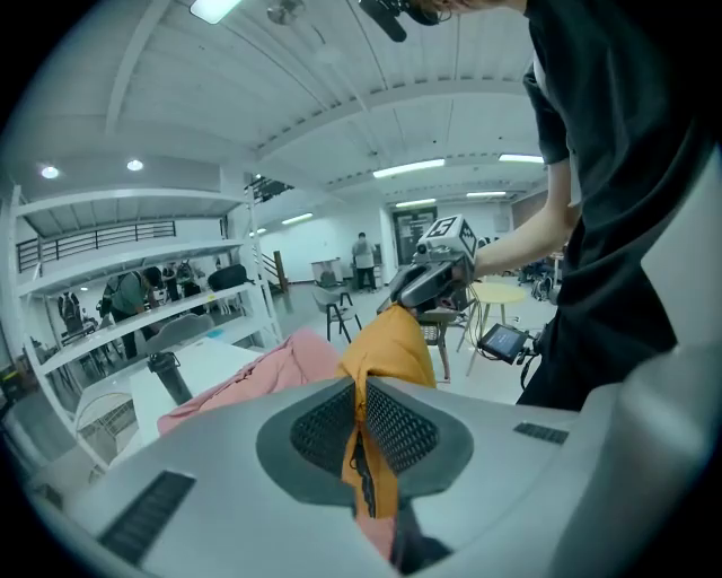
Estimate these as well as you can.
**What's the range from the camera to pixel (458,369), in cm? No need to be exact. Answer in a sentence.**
Measured from the camera, pixel (458,369) is 138 centimeters away.

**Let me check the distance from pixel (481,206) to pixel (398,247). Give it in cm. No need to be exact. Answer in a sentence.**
The straight-line distance between pixel (481,206) and pixel (398,247) is 309 centimeters.

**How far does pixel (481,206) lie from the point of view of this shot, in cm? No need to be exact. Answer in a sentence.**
The estimated depth of pixel (481,206) from the camera is 447 centimeters.

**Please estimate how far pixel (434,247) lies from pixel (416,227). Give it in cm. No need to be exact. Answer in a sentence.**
Going straight from pixel (434,247) to pixel (416,227) covers 568 centimeters.

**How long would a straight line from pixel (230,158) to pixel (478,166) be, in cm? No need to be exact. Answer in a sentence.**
The vector from pixel (230,158) to pixel (478,166) has a length of 474 centimeters.

